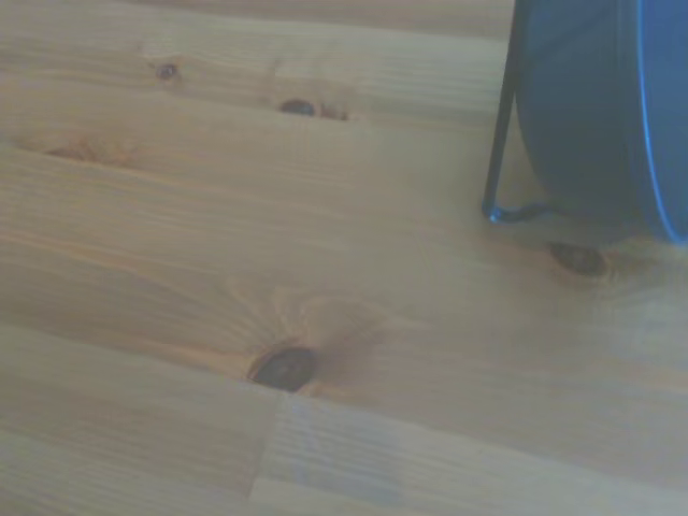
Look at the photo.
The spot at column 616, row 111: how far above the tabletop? It's 9.9 centimeters up.
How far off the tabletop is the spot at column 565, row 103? It's 9.0 centimeters up.
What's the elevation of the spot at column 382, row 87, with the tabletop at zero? Its height is 0.0 centimeters.
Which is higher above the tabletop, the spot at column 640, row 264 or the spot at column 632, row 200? It's the spot at column 632, row 200.
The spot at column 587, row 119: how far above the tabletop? Its height is 9.1 centimeters.
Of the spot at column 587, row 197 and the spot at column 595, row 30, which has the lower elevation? The spot at column 587, row 197 is lower.
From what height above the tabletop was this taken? The camera is at 28.7 centimeters.
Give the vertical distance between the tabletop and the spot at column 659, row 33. Its height is 3.7 centimeters.
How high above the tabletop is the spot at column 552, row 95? Its height is 8.9 centimeters.
